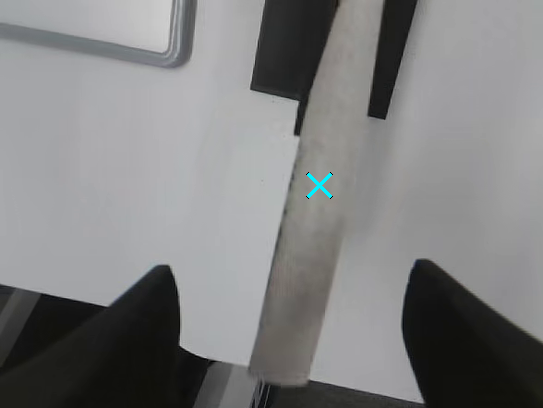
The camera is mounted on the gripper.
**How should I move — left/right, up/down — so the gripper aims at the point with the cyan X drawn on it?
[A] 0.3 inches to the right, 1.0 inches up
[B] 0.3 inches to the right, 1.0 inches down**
A

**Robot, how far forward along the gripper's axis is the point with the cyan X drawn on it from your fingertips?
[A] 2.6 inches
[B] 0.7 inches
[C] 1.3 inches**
B

